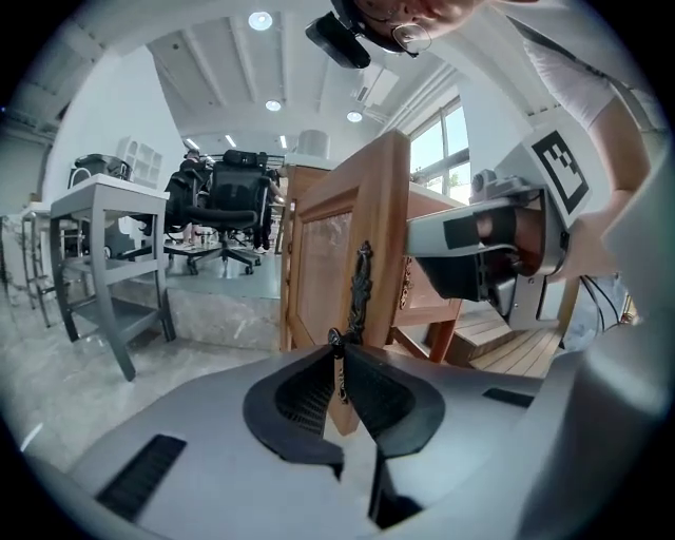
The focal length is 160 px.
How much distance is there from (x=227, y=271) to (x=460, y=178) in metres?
4.665

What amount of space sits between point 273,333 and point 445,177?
15.708ft

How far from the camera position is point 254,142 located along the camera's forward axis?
6.295 metres

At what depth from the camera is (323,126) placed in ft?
18.513

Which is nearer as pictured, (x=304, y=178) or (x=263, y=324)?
(x=304, y=178)

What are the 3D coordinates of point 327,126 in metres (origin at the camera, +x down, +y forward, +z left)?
(-6.234, 5.670, 0.433)

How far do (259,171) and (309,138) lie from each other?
1.440m

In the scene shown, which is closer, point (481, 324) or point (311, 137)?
point (311, 137)

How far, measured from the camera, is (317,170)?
31.3cm

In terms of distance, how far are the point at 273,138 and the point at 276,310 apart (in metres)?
8.765

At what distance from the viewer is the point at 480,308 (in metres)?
1.127

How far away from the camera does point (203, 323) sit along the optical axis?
2.235 feet

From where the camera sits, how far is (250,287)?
0.879m

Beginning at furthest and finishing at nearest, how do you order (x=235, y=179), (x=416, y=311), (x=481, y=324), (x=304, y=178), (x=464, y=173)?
(x=464, y=173)
(x=235, y=179)
(x=481, y=324)
(x=416, y=311)
(x=304, y=178)

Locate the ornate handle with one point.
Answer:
[362,278]

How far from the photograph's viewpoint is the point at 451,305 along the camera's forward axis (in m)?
0.472

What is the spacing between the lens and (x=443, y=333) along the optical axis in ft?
1.798

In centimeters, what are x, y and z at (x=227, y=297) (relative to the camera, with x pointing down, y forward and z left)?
(15.6, 70.4, 55.4)
